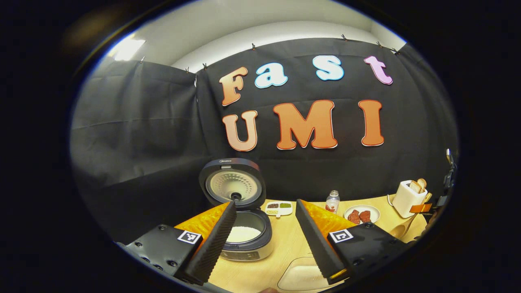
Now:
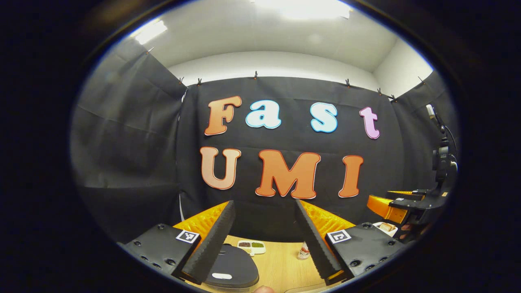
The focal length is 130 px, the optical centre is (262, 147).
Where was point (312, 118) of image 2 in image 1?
[317, 69]
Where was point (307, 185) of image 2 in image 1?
[326, 133]
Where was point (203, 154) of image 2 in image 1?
[226, 123]
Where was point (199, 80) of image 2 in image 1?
[204, 65]
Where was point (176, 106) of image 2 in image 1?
[192, 91]
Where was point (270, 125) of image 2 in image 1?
[278, 82]
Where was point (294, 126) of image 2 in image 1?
[301, 79]
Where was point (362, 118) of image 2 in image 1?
[369, 65]
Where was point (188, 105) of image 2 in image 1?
[202, 86]
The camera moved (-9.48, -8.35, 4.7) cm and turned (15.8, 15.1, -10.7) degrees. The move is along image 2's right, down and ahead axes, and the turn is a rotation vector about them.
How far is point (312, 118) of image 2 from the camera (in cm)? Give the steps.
Same point in image 1: (317, 69)
Lens distortion: too large to triangulate
Depth by eye: about 77.5 cm
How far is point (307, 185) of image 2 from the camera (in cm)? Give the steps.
Same point in image 1: (326, 133)
Lens distortion: too large to triangulate
Depth by eye: about 67.9 cm
